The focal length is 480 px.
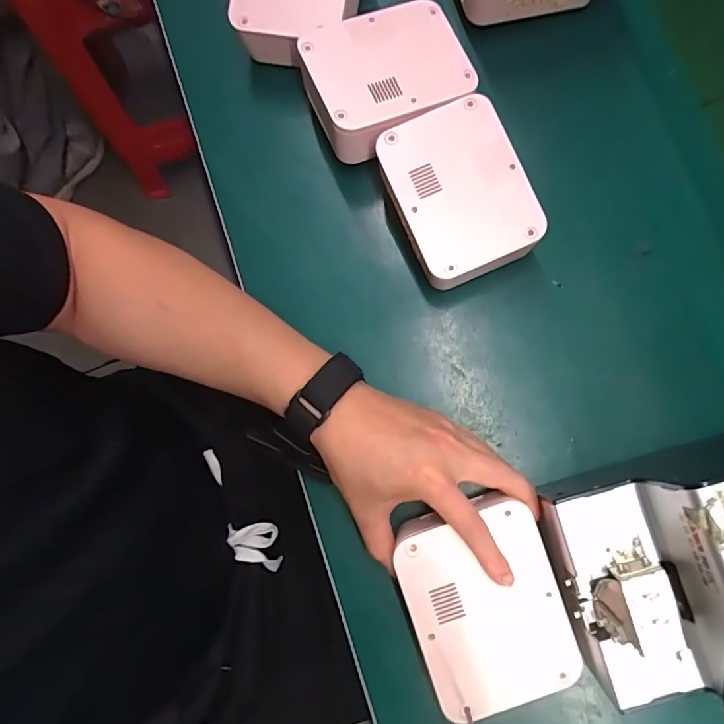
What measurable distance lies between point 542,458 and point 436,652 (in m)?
0.160

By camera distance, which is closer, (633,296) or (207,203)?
(633,296)

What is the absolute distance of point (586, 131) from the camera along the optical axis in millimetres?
415

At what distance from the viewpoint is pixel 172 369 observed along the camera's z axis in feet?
1.198

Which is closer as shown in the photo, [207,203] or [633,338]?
[633,338]

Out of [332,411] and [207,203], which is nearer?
[332,411]

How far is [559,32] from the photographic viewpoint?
433 mm

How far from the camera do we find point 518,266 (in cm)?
39.9

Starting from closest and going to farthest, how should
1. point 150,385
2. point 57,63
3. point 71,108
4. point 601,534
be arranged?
1. point 601,534
2. point 150,385
3. point 57,63
4. point 71,108

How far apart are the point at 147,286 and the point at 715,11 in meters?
0.574

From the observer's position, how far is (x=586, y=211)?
40.6 cm

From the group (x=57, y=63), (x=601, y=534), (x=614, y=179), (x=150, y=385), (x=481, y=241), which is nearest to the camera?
(x=601, y=534)

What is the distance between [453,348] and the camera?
39.7cm

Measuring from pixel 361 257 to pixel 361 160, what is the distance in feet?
0.267

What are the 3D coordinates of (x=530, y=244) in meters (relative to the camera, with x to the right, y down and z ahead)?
(0.130, -0.089, 0.355)

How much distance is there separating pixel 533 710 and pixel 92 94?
4.002 ft

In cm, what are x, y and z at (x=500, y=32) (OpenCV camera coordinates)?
(13.0, -30.6, 43.5)

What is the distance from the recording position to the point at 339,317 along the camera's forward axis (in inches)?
17.38

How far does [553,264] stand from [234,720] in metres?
0.518

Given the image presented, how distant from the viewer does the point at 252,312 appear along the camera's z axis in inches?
13.79

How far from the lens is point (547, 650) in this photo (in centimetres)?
30.9

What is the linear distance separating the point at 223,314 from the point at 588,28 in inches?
16.67

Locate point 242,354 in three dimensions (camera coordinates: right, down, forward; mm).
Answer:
(-78, -5, 337)
